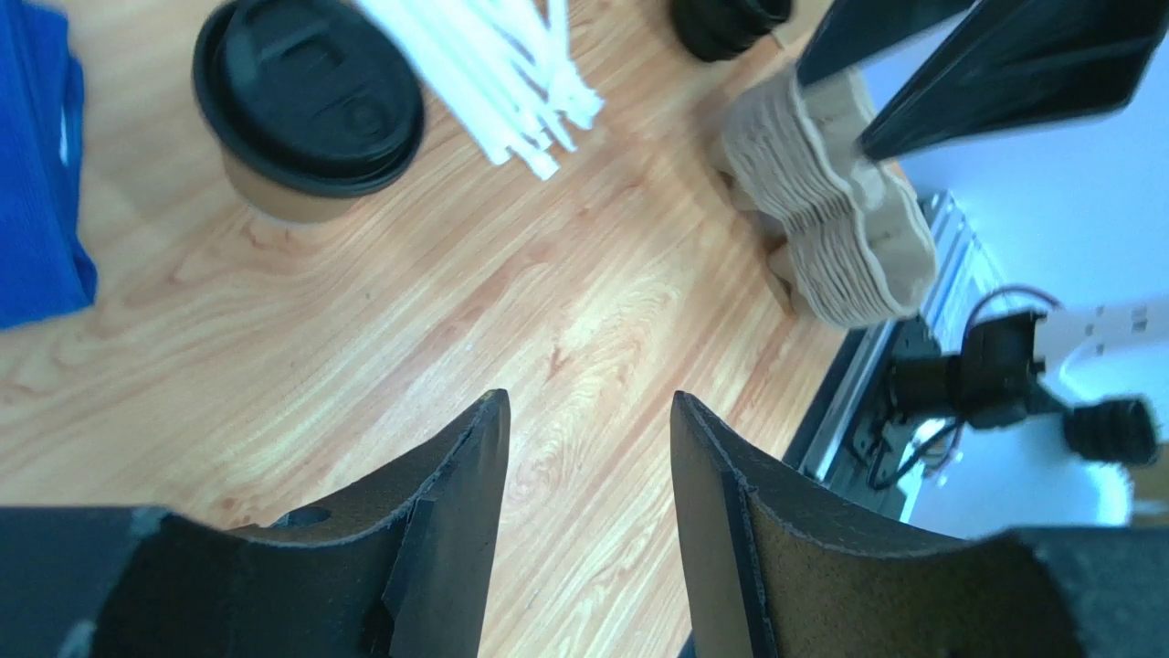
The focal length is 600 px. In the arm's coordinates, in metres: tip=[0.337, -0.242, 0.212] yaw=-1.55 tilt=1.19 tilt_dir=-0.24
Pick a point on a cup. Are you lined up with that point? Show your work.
Cup: pixel (302, 76)
Spot straight below the gripper: (385, 445)
Error right in the image ≈ -0.069 m
Error up in the image ≈ 0.135 m
Image right, in the arm's axes = (cos(yaw), sin(yaw)) = (cos(-1.55), sin(-1.55)) = (0.021, -1.000)
Image up, in the arm's axes = (-sin(yaw), cos(yaw)) = (1.000, 0.021)
Move = error right · image right + error up · image up = -0.069 · (0.021, -1.000) + 0.135 · (1.000, 0.021) = (0.134, 0.072) m
Goal = tip + move = (0.337, -0.242) + (0.134, 0.072) = (0.471, -0.170) m
Distance to move = √(0.134² + 0.072²) = 0.152 m
Lined up (within 0.02 m)? 0.152 ≥ 0.02, so no
